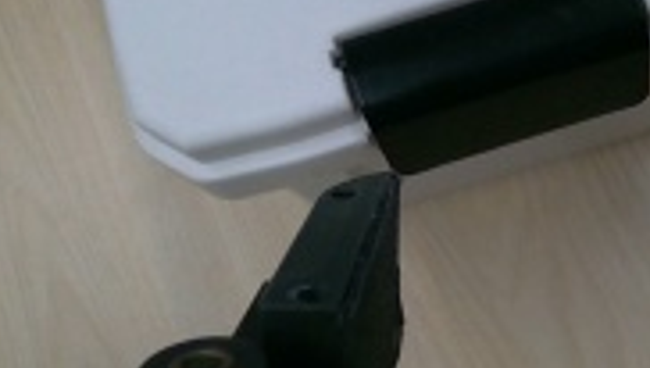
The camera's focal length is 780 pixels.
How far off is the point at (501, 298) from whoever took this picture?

That's 298 mm.

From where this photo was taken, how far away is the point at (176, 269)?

Maybe 329 mm.

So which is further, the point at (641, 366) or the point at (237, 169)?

The point at (641, 366) is deeper.

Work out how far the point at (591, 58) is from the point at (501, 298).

About 150 mm, straight-line.

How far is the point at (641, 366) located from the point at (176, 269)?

Close to 188 mm.

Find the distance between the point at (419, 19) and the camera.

It's roughly 174 mm from the lens.

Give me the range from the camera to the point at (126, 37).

191 mm.

